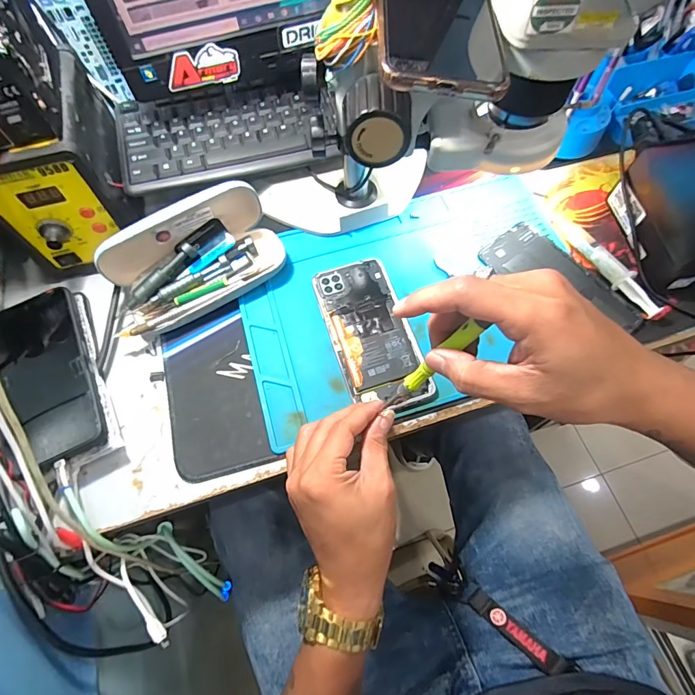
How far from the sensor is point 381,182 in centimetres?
45.3

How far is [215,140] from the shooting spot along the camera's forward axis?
0.44 meters

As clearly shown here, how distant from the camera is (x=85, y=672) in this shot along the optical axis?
1.250ft

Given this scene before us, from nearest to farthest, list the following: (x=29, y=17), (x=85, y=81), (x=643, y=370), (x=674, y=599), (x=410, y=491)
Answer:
(x=643, y=370) → (x=29, y=17) → (x=85, y=81) → (x=674, y=599) → (x=410, y=491)

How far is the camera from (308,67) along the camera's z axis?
32.0 centimetres

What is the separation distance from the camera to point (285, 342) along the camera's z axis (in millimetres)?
401

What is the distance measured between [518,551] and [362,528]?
27.4 cm

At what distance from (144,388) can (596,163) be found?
1.809 ft

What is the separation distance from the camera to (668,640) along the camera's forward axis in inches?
23.51

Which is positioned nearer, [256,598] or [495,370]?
[495,370]

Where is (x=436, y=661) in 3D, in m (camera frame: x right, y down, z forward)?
(0.089, 0.313, 0.415)

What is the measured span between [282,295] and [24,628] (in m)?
0.35

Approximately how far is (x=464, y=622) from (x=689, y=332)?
1.210 ft

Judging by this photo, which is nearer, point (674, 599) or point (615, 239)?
point (615, 239)

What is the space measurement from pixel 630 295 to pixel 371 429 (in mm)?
287

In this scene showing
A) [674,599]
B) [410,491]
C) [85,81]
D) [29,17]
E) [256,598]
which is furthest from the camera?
[410,491]

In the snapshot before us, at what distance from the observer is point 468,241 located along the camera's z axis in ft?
1.45

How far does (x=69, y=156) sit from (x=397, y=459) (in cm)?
90.3

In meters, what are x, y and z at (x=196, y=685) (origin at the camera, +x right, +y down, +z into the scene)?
(-0.206, 0.463, 0.569)

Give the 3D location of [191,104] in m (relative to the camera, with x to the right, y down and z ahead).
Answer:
(-0.172, -0.268, 0.457)

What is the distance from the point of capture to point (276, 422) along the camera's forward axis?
0.37 meters

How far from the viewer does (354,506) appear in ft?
0.92

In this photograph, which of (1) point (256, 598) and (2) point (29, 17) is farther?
(1) point (256, 598)
